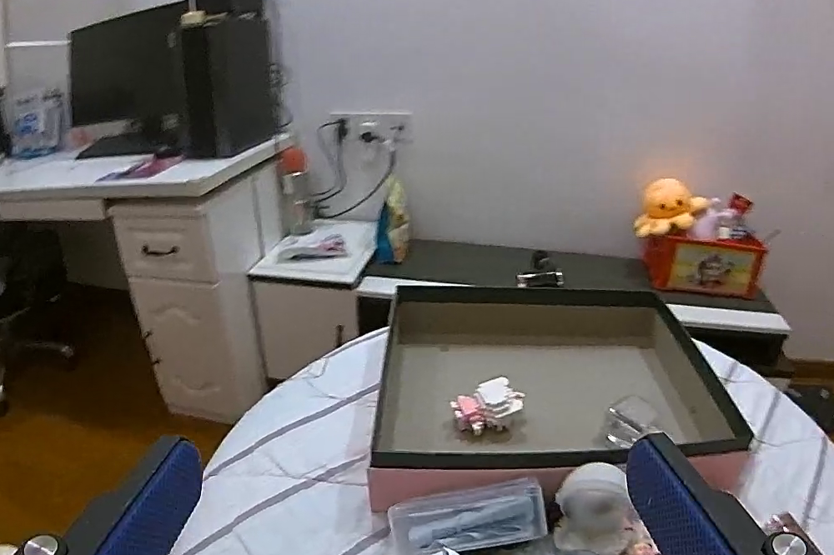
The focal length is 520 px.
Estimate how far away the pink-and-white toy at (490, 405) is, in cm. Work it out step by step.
Real span ≈ 5.9 cm
Endpoints: (454, 416), (523, 396)
Span in the image = √((523 − 454)² + (416 − 396)²) = 72 px
Distance from the camera = focal length × real span / span in the image = 520 × 5.9 / 72 = 42.6 cm
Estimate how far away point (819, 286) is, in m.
1.371
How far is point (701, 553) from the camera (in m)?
0.069
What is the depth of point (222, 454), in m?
0.380
